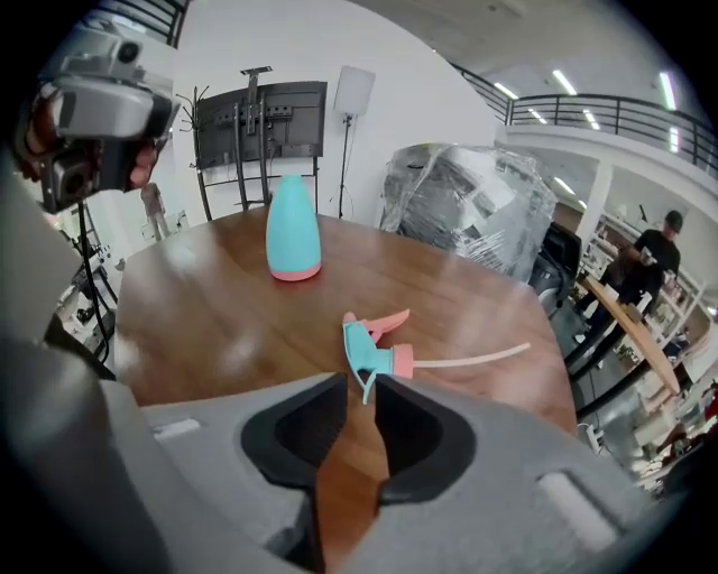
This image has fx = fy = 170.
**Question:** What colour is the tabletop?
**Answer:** Brown

**Question:** Estimate how far from the lens the spot at (459, 219) is. Report lengths in mm.
**Answer:** 452 millimeters.

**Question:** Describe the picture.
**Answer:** A gripper faces a brown wooden table holding a teal spray bottle and its detached trigger nozzle, in a large white room with a screen stand, a plastic-wrapped bulky object and a person in dark clothes in the background.

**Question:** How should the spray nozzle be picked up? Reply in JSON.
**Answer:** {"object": "spray nozzle", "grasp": "close the jaws gently around the nozzle head", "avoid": "pulling or bending the thin tube"}

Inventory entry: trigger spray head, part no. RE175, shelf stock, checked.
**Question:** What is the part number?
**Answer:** RE175

**Question:** Need depth of the spot at (245, 159) from the camera. Report lengths in mm.
**Answer:** Maybe 1024 millimeters.

**Question:** Camera-wise, the bottle at (292, 230) or the spot at (461, 360), which is closer?
**Answer:** The spot at (461, 360) is closer to the camera.

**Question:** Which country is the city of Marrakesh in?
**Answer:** Marrakesh is in Morocco.

